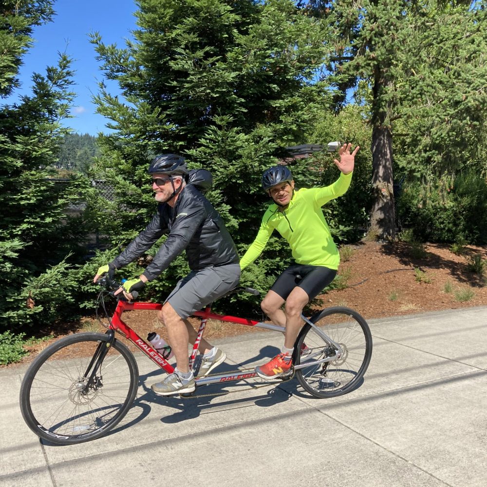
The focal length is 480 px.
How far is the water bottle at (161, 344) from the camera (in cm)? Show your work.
Endpoints: (148, 333), (172, 357)
Real span: about 27.2 cm
Span in pixels = sqrt((172 - 148)^2 + (357 - 333)^2) = 34 px
Depth = focal length * real span / span in pixels = 480 * 27.2 / 34 = 384.0 cm
